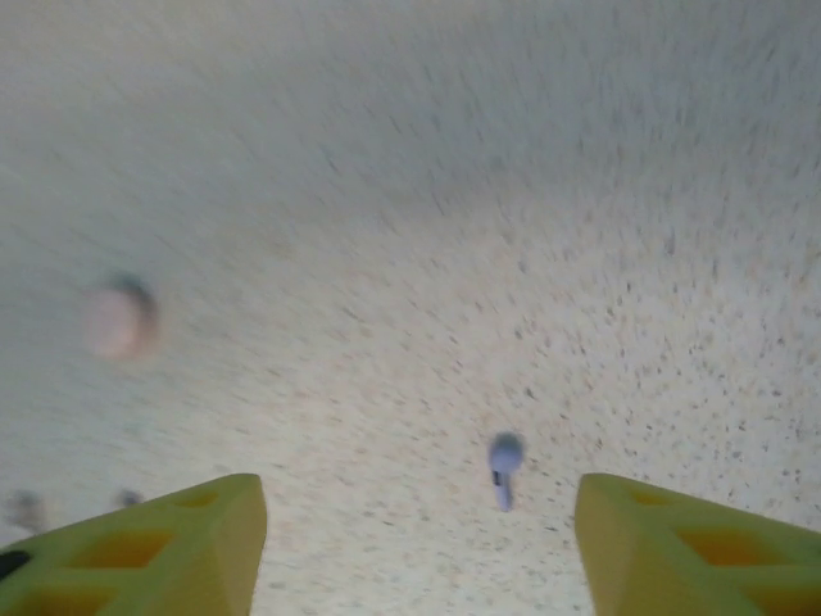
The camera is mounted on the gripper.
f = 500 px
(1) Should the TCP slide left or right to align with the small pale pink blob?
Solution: Left.
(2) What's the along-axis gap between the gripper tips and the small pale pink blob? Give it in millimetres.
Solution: Approximately 217 mm.
